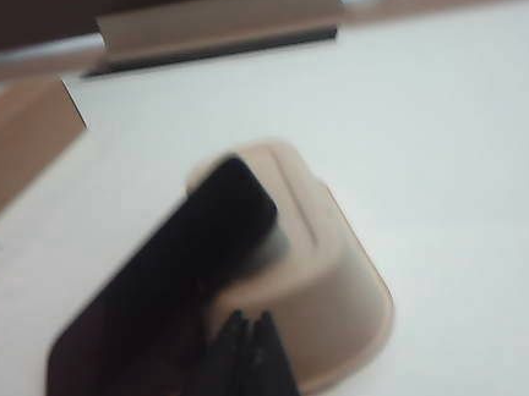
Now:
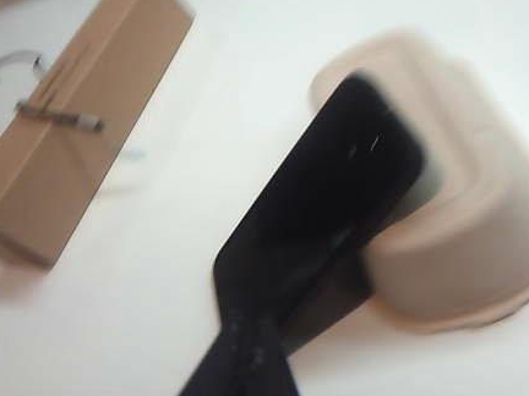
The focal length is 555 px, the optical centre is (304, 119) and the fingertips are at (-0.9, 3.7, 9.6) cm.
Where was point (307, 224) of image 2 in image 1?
[159, 288]
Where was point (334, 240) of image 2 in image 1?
[181, 296]
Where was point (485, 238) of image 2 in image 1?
[316, 302]
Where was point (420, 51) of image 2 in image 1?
[289, 156]
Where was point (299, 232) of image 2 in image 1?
[148, 297]
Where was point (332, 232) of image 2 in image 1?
[180, 290]
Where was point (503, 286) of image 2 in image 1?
[327, 357]
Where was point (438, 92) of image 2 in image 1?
[298, 184]
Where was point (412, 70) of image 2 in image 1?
[279, 169]
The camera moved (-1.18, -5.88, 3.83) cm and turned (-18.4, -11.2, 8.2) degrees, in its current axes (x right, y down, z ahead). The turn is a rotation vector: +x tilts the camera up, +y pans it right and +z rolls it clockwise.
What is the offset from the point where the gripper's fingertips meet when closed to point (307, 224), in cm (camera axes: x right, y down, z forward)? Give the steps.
Same point in image 1: (159, 288)
Lens distortion: small
Without the rotation = (159, 288) rotated by (18.4, 11.2, -8.2) degrees = (286, 113)
Disparity in y = 113 - 224 = -111 px
Pixels from centre = 113 - 119 = -6 px
Depth = (focal length · move down - pixels from centre · move ahead) / disparity = (555 · (-5.88) - (-6) · 3.83) / (-111) = (-3263.4 - (-22.98)) / (-111) = -3240.42 / (-111) = 29.2 cm
Right of the camera = (x - centre x) · depth / focal length = (307 - 304) · 29.2 / 555 = 0.2 cm
Down from the camera = (y - centre y) · depth / focal length = (224 - 119) · 29.2 / 555 = 5.5 cm
Offset = (right, down, depth) - fingertips = (0.2, 5.5, 29.2) - (-0.9, 3.7, 9.6) = (1.1, 1.8, 19.6) cm
Between the fingers? no
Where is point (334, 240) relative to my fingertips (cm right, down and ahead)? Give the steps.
Same point in image 1: (181, 296)
Lens distortion: small
Without the rotation = (181, 296) rotated by (18.4, 11.2, -8.2) degrees = (307, 118)
Disparity in y = 118 - 240 = -122 px
Pixels from centre = 118 - 119 = -1 px
Depth = (focal length · move down - pixels from centre · move ahead) / disparity = (555 · (-5.88) - (-1) · 3.83) / (-122) = (-3263.4 - (-3.83)) / (-122) = -3259.57 / (-122) = 26.7 cm
Right of the camera = (x - centre x) · depth / focal length = (334 - 304) · 26.7 / 555 = 1.4 cm
Down from the camera = (y - centre y) · depth / focal length = (240 - 119) · 26.7 / 555 = 5.8 cm
Offset = (right, down, depth) - fingertips = (1.4, 5.8, 26.7) - (-0.9, 3.7, 9.6) = (2.3, 2.1, 17.1) cm
Between the fingers? no
